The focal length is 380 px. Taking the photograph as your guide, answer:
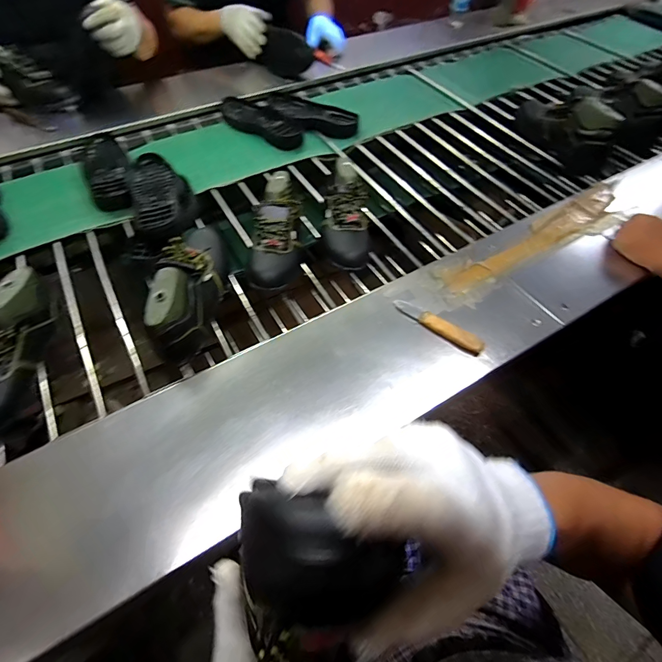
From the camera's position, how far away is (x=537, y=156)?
104.8cm

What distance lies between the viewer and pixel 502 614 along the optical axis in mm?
485

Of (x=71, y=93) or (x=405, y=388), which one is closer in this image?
(x=405, y=388)

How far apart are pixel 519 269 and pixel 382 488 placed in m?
0.701

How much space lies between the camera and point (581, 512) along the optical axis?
308 millimetres

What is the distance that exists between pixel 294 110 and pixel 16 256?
79.7cm

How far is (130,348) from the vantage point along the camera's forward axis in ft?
2.192

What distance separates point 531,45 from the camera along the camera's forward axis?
1.569m

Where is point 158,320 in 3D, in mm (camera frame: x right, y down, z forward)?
(-256, -16, 570)

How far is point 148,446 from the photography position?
520 millimetres

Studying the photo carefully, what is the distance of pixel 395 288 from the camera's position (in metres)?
0.701

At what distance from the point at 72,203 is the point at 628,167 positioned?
4.780 feet

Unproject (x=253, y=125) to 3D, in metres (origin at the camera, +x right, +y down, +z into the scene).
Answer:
(-0.209, -0.555, 1.038)

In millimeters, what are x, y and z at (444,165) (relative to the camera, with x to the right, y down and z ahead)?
(298, -434, 1009)

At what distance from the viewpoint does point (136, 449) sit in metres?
0.516

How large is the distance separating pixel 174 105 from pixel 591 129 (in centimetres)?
128.8

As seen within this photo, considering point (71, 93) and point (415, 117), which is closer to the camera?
point (71, 93)

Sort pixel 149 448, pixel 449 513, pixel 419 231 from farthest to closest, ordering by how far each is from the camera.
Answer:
pixel 419 231 → pixel 149 448 → pixel 449 513

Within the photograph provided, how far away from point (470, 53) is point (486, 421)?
1.343m

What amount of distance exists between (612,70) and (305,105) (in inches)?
42.27

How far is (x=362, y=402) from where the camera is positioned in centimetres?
57.1

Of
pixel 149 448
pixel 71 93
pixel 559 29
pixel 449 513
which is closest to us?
pixel 449 513
